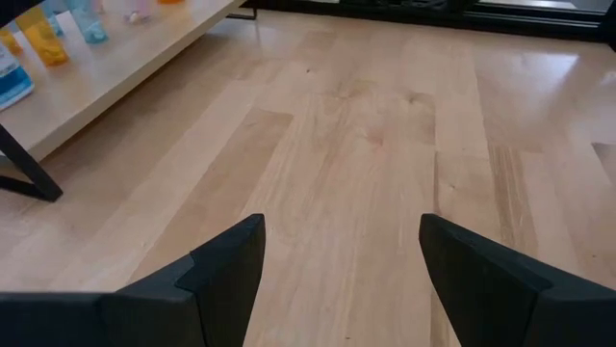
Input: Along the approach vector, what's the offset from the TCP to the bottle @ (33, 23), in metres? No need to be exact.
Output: 0.22 metres
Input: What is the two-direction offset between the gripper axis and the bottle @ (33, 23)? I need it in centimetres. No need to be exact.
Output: left 26 centimetres, then up 9 centimetres
